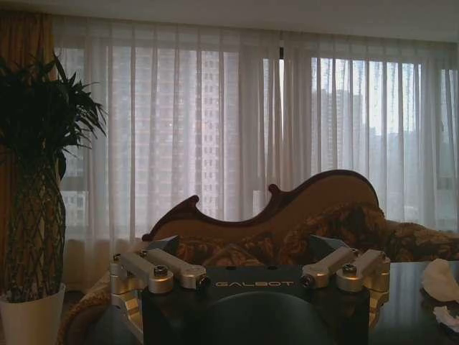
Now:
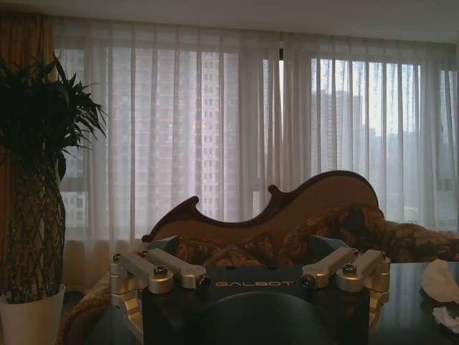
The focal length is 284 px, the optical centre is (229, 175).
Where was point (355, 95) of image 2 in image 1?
[355, 94]
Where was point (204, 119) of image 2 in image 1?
[204, 118]
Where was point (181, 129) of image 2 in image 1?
[181, 128]
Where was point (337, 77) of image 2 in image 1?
[337, 76]
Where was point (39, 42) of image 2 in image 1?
[39, 41]
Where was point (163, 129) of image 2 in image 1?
[163, 128]
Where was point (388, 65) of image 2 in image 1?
[388, 64]
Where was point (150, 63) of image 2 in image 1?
[150, 62]
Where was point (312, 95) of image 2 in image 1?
[312, 95]
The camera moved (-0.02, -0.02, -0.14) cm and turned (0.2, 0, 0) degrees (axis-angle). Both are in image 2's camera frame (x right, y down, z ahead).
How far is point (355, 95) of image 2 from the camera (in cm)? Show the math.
In image 1: (355, 94)
Lens distortion: small
Without the rotation = (355, 94) rotated by (-0.2, 0, 0) degrees = (355, 95)
Disparity in x = 355 − 355 = 0 px, too small to triangulate
Depth ≈ 278.2 cm
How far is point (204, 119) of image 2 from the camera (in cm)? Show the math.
In image 1: (204, 118)
Lens distortion: small
Without the rotation = (204, 118) rotated by (-0.2, 0, 0) degrees = (204, 119)
Disparity in x = 204 − 204 = 0 px, too small to triangulate
Depth ≈ 256.5 cm
